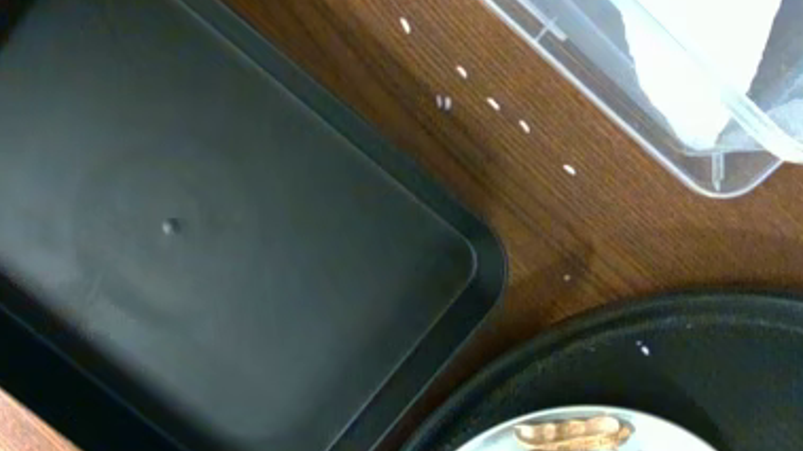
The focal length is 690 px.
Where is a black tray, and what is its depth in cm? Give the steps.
Position in the image: (68, 166)
Edges: (4, 387), (266, 45)
Size in pixels = sqrt((266 - 4)^2 + (387 - 45)^2) = 431 px
Real size ≈ 19.3 cm
Distance from the camera = focal length * real size / size in pixels = 690 * 19.3 / 431 = 30.9 cm
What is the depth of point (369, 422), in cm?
33.3
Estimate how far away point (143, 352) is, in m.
0.334
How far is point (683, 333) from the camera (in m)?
0.328
